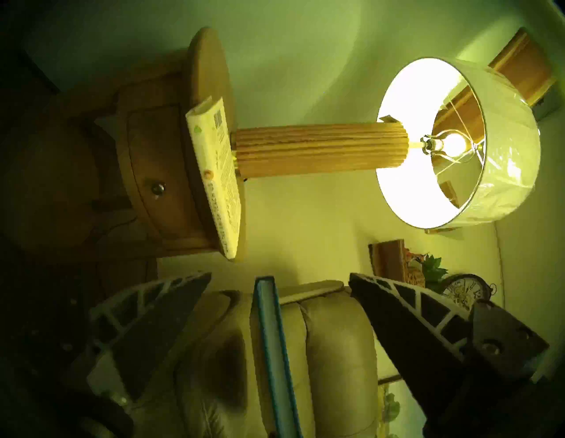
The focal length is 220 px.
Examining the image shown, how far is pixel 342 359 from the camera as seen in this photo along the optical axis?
686mm

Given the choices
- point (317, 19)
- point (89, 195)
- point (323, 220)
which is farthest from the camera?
point (323, 220)

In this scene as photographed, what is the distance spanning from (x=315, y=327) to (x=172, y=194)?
2.143ft

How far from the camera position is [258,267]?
1240mm

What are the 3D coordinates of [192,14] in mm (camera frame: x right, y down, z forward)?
(-225, -519, 442)

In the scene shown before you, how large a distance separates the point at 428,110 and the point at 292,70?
1.604 feet

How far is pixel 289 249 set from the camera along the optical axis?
1278 millimetres

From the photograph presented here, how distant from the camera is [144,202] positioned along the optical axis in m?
0.296

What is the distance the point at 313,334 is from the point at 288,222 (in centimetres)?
71.3

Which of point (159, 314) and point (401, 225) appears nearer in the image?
point (159, 314)

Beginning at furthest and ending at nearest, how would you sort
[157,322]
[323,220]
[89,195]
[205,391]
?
[323,220] → [89,195] → [205,391] → [157,322]

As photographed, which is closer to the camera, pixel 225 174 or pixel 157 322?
pixel 157 322

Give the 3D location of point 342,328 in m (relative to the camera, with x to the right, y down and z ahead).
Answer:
(0.217, 0.391, 0.725)

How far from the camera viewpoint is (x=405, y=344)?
0.211 ft

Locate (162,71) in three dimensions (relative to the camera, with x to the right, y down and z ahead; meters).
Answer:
(-0.166, -0.205, 0.266)

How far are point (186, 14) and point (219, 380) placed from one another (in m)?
0.767

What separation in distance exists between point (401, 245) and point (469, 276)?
66.0 centimetres

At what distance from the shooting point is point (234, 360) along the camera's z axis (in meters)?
0.305

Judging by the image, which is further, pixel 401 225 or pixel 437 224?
pixel 401 225

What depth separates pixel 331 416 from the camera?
2.079 feet

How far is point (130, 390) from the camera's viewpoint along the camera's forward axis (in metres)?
0.054

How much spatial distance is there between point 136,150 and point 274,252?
1.054 meters

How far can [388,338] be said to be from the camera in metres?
0.074
